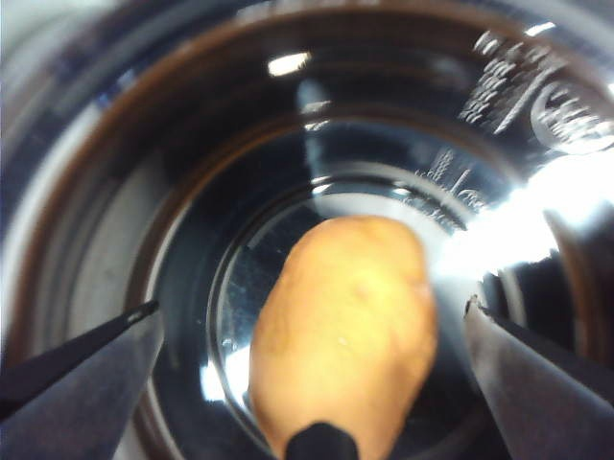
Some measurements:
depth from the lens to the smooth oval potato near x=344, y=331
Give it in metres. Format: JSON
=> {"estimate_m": 0.131}
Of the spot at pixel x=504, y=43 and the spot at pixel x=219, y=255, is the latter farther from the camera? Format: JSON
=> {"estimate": true}
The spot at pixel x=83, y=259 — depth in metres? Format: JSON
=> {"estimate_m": 0.148}
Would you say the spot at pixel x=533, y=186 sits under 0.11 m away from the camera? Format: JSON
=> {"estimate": false}
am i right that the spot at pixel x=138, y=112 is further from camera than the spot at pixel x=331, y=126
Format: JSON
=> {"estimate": false}
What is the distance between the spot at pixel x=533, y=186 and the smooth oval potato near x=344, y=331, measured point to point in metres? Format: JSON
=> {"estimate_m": 0.093}
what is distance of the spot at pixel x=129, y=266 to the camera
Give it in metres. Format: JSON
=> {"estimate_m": 0.164}
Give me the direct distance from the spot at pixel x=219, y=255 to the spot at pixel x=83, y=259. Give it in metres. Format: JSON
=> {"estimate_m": 0.062}
